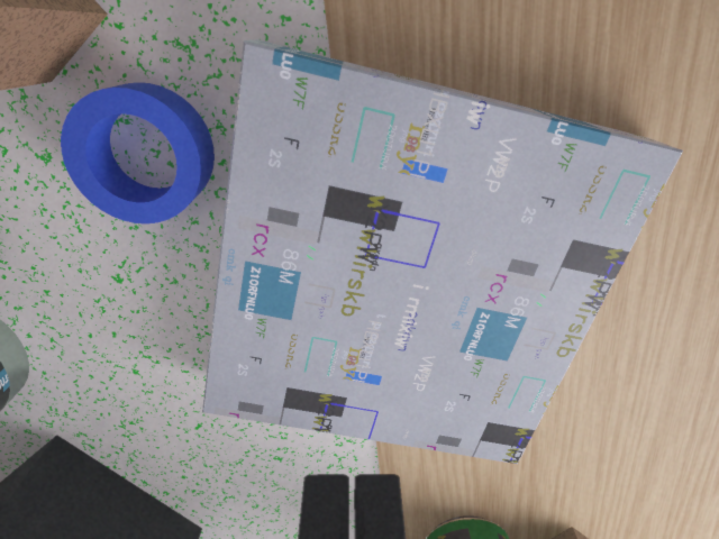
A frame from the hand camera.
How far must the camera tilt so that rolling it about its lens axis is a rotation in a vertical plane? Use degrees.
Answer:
About 64°
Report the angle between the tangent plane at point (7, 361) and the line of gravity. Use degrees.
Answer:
About 0°
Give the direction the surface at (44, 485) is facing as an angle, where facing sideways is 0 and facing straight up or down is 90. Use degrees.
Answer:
About 0°
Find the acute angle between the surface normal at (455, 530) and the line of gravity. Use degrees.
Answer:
About 90°
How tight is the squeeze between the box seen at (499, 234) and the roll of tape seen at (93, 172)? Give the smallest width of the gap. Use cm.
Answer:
About 1.1 centimeters
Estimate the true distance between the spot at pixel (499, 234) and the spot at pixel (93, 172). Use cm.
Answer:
About 15.1 centimeters
